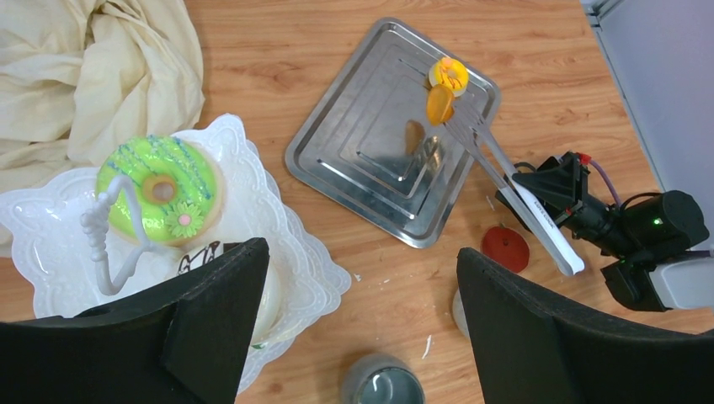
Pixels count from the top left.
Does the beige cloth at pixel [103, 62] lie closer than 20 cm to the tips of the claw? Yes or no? No
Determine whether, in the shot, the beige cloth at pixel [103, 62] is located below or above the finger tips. Above
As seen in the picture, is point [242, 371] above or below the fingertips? Below
